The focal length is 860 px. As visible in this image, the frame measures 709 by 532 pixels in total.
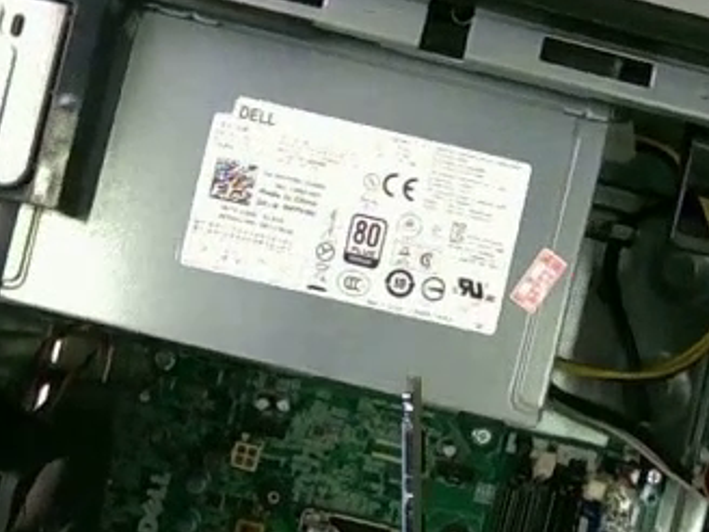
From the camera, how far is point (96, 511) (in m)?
0.287

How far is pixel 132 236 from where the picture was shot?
0.677ft

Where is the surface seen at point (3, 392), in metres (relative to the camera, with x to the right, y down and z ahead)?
(-0.103, 0.037, 0.249)

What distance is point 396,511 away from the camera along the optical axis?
0.340m

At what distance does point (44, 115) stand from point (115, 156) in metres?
0.019

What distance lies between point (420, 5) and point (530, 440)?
195 millimetres

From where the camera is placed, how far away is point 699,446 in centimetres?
34.8

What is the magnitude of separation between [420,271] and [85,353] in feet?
0.498

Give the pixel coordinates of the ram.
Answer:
[411,517]

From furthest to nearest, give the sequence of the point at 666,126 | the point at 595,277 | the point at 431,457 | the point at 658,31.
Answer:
the point at 595,277 → the point at 431,457 → the point at 666,126 → the point at 658,31

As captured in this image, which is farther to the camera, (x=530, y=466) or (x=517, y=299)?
(x=530, y=466)

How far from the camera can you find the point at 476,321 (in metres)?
0.206

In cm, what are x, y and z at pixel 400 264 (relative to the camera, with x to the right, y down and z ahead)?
(1.1, 0.0, 20.7)

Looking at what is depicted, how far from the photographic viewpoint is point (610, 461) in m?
0.341

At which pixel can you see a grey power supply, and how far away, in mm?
[320,241], 207 mm

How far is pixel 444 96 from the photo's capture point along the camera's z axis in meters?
0.210

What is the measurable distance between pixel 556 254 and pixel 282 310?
0.221 ft

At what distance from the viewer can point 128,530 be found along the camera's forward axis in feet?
1.106
